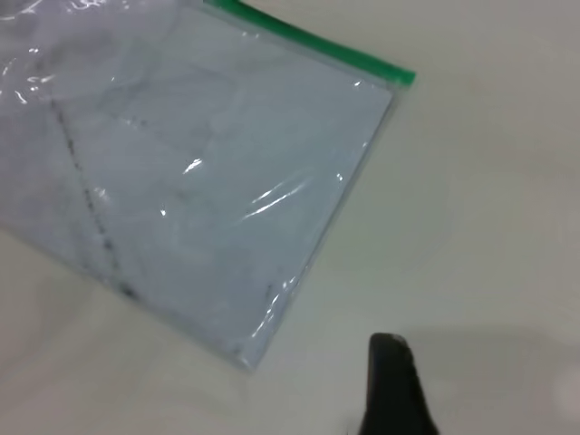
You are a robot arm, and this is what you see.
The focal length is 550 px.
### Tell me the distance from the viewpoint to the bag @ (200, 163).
Roughly 41 cm from the viewpoint.

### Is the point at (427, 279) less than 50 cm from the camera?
Yes.

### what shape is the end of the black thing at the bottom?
it has a rounded tip.

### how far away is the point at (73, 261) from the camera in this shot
Roughly 40 cm.

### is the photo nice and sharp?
no, it's a bit soft and blurry overall.

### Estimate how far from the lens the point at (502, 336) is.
Estimated at 35 cm.

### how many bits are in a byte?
eight bits

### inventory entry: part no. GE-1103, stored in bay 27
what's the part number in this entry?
the part number is GE-1103.

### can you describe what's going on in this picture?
a clear plastic bag with a green strip along its top edge is lying on a plain, pale surface. a dark, rounded object pokes in from the bottom edge, probably part of the gripper. the rest of the surface is mostly empty.

